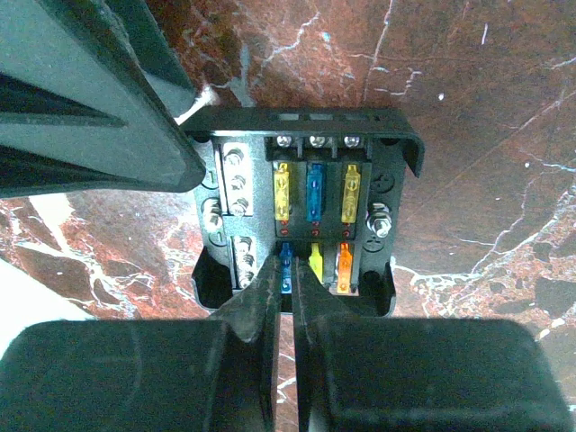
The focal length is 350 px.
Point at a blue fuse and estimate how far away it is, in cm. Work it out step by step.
Pixel: (315, 179)
Edges: (313, 221), (315, 164)
Size in pixels = √((315 - 313)² + (221 - 164)²) = 57 px
Real size ≈ 2.1 cm
Depth = focal length × real size / size in pixels = 350 × 2.1 / 57 = 12.9 cm
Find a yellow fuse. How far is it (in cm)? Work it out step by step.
Pixel: (353, 175)
Edges: (348, 223), (354, 164)
Size in pixels = √((354 - 348)² + (223 - 164)²) = 59 px
Real size ≈ 2.2 cm
Depth = focal length × real size / size in pixels = 350 × 2.2 / 59 = 13.1 cm
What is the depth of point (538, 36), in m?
0.121
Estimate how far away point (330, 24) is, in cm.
12.5
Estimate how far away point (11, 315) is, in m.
0.229
